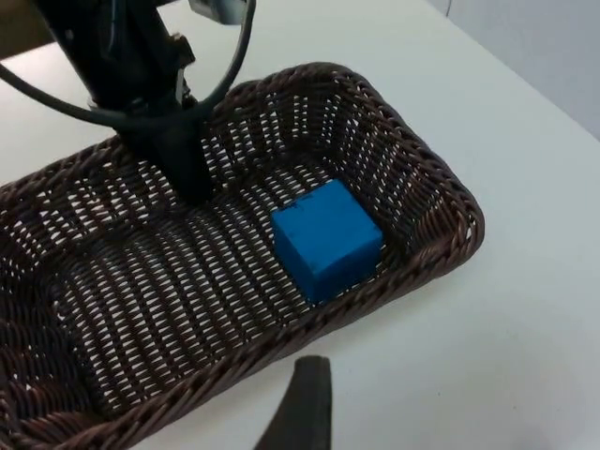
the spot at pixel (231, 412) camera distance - 469 millimetres
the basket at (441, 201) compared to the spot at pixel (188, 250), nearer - the basket at (441, 201)
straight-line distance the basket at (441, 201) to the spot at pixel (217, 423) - 249 millimetres
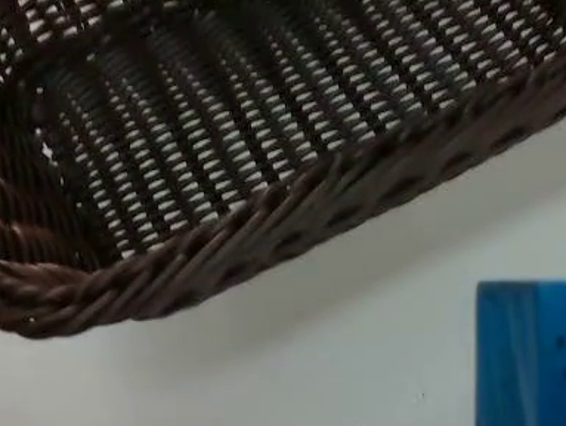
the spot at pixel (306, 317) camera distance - 478 millimetres
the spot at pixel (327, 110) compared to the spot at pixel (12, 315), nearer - the spot at pixel (12, 315)
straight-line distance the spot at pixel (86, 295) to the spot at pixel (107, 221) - 129 millimetres
